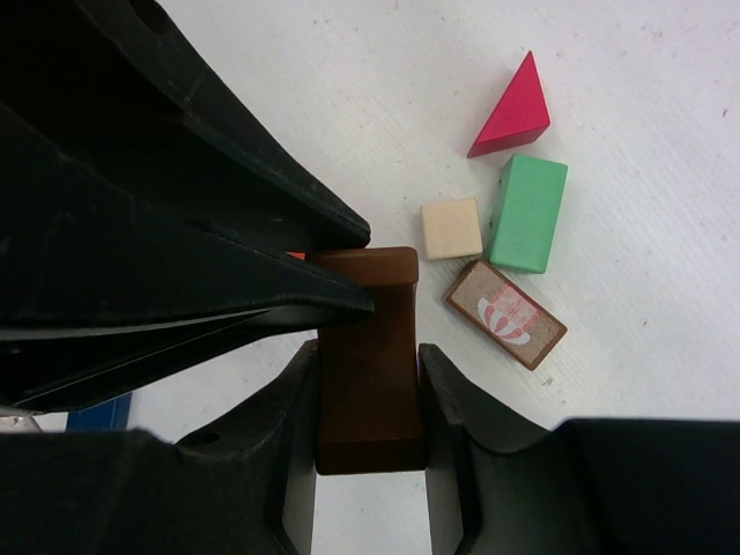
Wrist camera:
open gripper how much for the brown block @ (507,315)?
[A] 2.9 cm
[B] 6.3 cm
Answer:
A
Please report the distance between the lens and the brown block @ (507,315).
[A] 23.4 cm
[B] 39.2 cm
Answer:
A
Along whichever side is longest, how long is the brown block @ (507,315)?
[A] 5.9 cm
[B] 4.2 cm
Answer:
A
